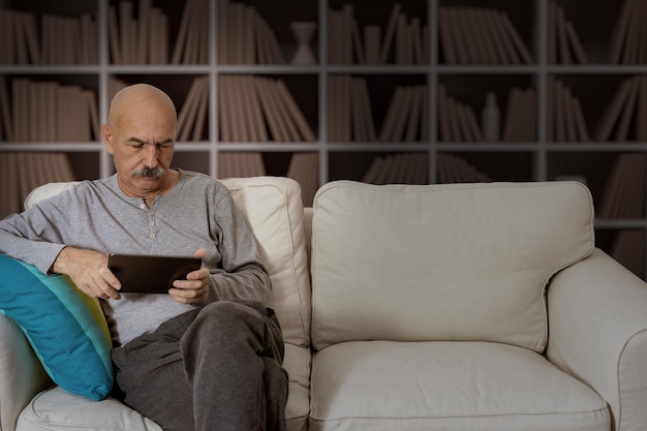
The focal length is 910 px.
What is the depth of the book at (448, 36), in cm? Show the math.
Opposite edges: (440, 7), (451, 63)
True size ≈ 27.1 cm
Apparent size = √((451 - 440)² + (63 - 7)²) = 57 px
Distance from the camera = focal length · true size / apparent size = 910 · 27.1 / 57 = 432.6 cm
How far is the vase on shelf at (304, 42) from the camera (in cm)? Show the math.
Opposite edges: (303, 21), (303, 65)
True size ≈ 21.5 cm
Apparent size = 65 - 21 = 44 px
Distance from the camera = focal length · true size / apparent size = 910 · 21.5 / 44 = 444.7 cm
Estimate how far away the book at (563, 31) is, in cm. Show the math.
Opposite edges: (560, 6), (566, 63)
True size ≈ 27.3 cm
Apparent size = √((566 - 560)² + (63 - 6)²) = 57 px
Distance from the camera = focal length · true size / apparent size = 910 · 27.3 / 57 = 435.8 cm
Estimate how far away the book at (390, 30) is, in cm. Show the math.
Opposite edges: (398, 3), (381, 63)
True size ≈ 29.7 cm
Apparent size = √((398 - 381)² + (63 - 3)²) = 62 px
Distance from the camera = focal length · true size / apparent size = 910 · 29.7 / 62 = 435.9 cm
